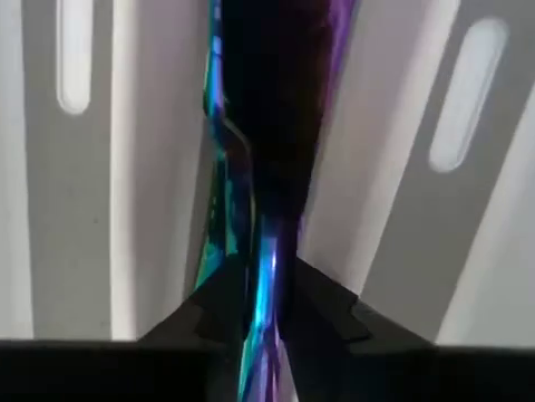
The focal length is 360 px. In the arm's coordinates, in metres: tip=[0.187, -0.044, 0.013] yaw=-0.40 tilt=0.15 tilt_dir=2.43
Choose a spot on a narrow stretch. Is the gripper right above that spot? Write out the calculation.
Narrow stretch: at (261, 274)
Where the gripper would land: (262, 263)
Gap right in the image ≈ -0.001 m
Gap up in the image ≈ 0.004 m
Image right, in the arm's axes = (cos(yaw), sin(yaw)) = (cos(-0.40), sin(-0.40)) = (0.921, -0.389)
Image up, in the arm's axes = (-sin(yaw), cos(yaw)) = (0.389, 0.921)
Move = gap right · image right + gap up · image up = -0.001 · (0.921, -0.389) + 0.004 · (0.389, 0.921) = (0.001, 0.004) m
New position = tip + move = (0.187, -0.044) + (0.001, 0.004) = (0.188, -0.040) m
Distance to move = √(0.001² + 0.004²) = 0.004 m
Lined up (within 0.02 m)? 0.004 < 0.02, so yes
